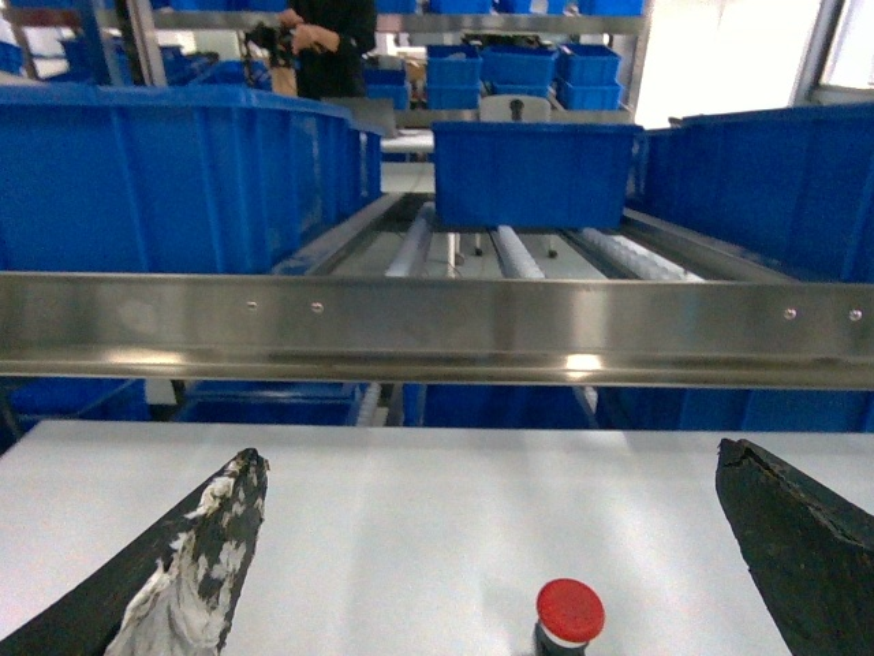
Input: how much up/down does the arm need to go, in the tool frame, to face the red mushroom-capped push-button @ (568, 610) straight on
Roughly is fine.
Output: down by 22 cm
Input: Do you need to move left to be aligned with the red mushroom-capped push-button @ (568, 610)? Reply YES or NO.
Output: NO
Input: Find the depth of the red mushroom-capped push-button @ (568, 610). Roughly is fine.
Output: approximately 31 cm
